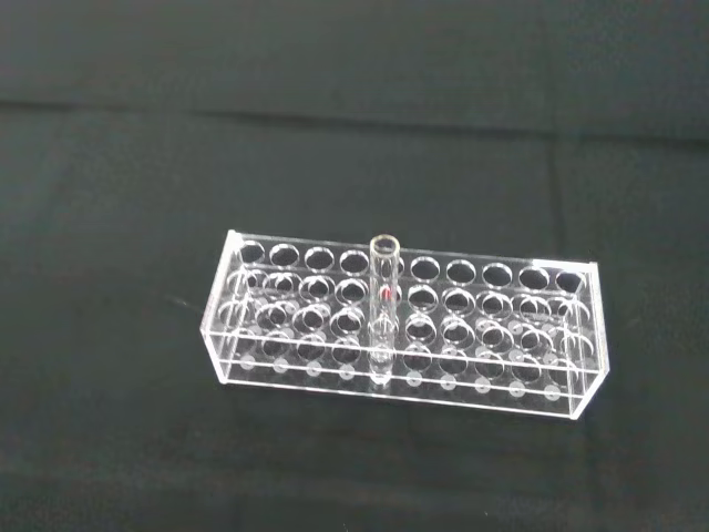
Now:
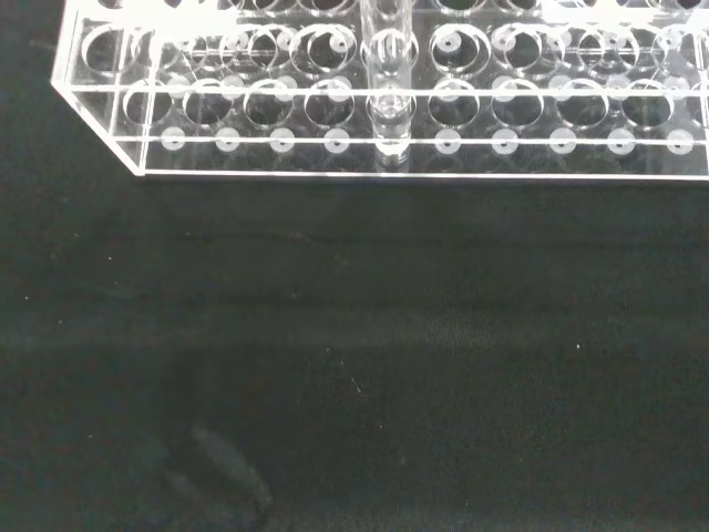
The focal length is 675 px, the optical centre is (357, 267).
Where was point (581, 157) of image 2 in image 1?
[493, 396]
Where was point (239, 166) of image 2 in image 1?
[285, 382]
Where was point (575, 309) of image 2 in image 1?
[486, 491]
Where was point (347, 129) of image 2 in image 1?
[354, 366]
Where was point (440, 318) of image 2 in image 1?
[402, 489]
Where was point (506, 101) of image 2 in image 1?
[447, 360]
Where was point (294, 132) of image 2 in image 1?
[321, 364]
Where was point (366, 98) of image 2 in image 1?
[367, 351]
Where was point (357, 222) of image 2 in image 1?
[355, 423]
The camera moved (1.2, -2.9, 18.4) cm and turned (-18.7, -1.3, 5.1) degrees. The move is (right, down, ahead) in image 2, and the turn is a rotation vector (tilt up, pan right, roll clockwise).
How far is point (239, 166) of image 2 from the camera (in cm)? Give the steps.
In image 1: (285, 382)
Lens distortion: small
Corrected for the turn = (285, 382) rotated by (18.7, 1.3, -5.1) degrees = (301, 165)
Disparity in x = 301 − 239 = 62 px
Pixels from centre = 301 − 357 = -56 px
Depth = (focal length × move right − pixels from centre × move ahead) / disparity = (675 × 1.2 − (-56) × 18.4) / 62 = (810 − (-1030.4)) / 62 = 1840.4 / 62 = 29.7 cm
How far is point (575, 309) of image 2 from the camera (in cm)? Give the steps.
In image 1: (486, 491)
Lens distortion: small
Corrected for the turn = (486, 491) rotated by (18.7, 1.3, -5.1) degrees = (504, 251)
Disparity in x = 504 − 575 = -71 px
Pixels from centre = 504 − 357 = 147 px
Depth = (focal length × move right − pixels from centre × move ahead) / disparity = (675 × 1.2 − 147 × 18.4) / (-71) = (810 − 2704.8) / (-71) = -1894.8 / (-71) = 26.7 cm
